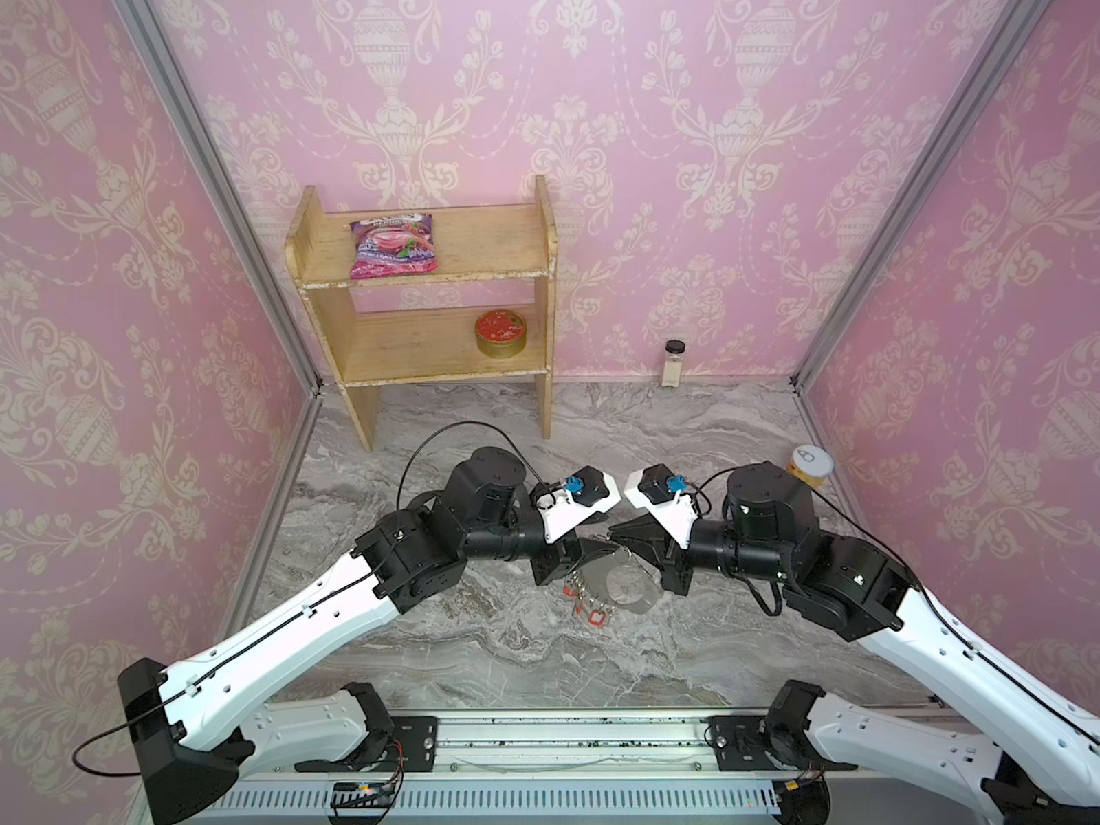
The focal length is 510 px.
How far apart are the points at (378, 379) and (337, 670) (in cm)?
49.7
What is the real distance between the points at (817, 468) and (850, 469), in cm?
15.3
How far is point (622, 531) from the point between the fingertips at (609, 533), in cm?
2.2
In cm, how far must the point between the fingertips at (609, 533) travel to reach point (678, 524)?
9.3
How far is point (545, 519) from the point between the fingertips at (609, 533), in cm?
10.7
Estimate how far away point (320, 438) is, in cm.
113.1
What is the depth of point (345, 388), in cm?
94.9
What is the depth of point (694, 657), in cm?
82.7
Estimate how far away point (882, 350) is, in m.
1.002
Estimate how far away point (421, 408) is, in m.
1.192
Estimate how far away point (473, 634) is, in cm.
85.5
